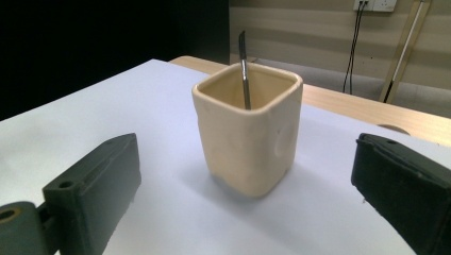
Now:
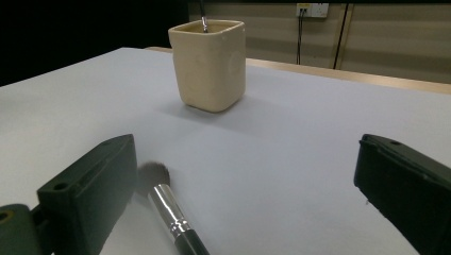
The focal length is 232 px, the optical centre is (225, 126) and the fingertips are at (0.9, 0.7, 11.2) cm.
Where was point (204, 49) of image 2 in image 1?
[241, 129]
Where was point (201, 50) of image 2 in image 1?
[236, 130]
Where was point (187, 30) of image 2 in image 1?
[220, 88]
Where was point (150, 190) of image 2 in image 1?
out of view
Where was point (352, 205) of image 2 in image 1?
out of view
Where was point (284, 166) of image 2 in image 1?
out of view
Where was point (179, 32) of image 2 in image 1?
[207, 99]
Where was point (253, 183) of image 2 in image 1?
out of view
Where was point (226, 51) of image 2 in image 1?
[272, 130]
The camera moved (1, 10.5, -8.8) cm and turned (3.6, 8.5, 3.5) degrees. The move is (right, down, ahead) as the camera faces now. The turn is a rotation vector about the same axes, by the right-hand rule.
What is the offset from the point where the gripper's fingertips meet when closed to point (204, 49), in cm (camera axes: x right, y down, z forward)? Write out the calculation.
Same point in image 1: (241, 129)
Lens distortion: small
Without the rotation = (241, 129) rotated by (-3.6, -8.5, -3.5) degrees = (207, 144)
Shift in y = 144 − 49 = 95 px
Pixels from centre = 144 − 126 = 18 px
Depth = (focal length × move down − pixels from centre × move ahead) / shift = (232 × 10.5 − 18 × (-8.8)) / 95 = (2436 − (-158.4)) / 95 = 2594.4 / 95 = 27.3 cm
Right of the camera = (x − centre x) × depth / focal length = (204 − 225) × 27.3 / 232 = -2.5 cm
Down from the camera = (y − centre y) × depth / focal length = (49 − 126) × 27.3 / 232 = -9.1 cm
From the fingertips = (right, down, depth) − fingertips = (-2.5, -9.1, 27.3) − (0.9, 0.7, 11.2) = (-3.4, -9.8, 16.1) cm
Between the fingers? no
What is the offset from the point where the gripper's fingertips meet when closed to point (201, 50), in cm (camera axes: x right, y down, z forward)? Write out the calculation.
Same point in image 1: (236, 130)
Lens distortion: small
Without the rotation = (236, 130) rotated by (-3.6, -8.5, -3.5) degrees = (202, 145)
Shift in y = 145 − 50 = 95 px
Pixels from centre = 145 − 126 = 19 px
Depth = (focal length × move down − pixels from centre × move ahead) / shift = (232 × 10.5 − 19 × (-8.8)) / 95 = (2436 − (-167.2)) / 95 = 2603.2 / 95 = 27.4 cm
Right of the camera = (x − centre x) × depth / focal length = (201 − 225) × 27.4 / 232 = -2.8 cm
Down from the camera = (y − centre y) × depth / focal length = (50 − 126) × 27.4 / 232 = -9.0 cm
From the fingertips = (right, down, depth) − fingertips = (-2.8, -9.0, 27.4) − (0.9, 0.7, 11.2) = (-3.7, -9.7, 16.2) cm
Between the fingers? no
